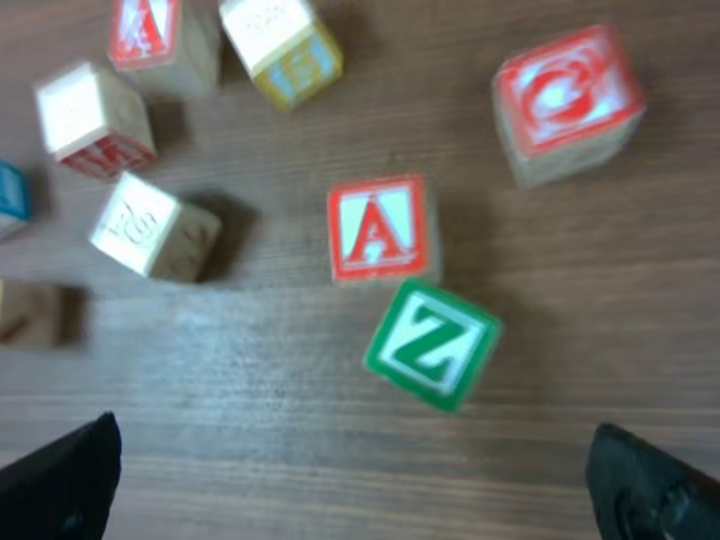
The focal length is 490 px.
measured depth of the point at column 678, row 294: 15.3 centimeters
camera range to the point at column 662, row 336: 15.3 centimeters
camera depth of the point at column 596, row 285: 16.0 centimeters
viewer distance to the point at column 597, row 285: 16.0 centimeters
depth to the point at column 549, row 171: 16.0 centimeters
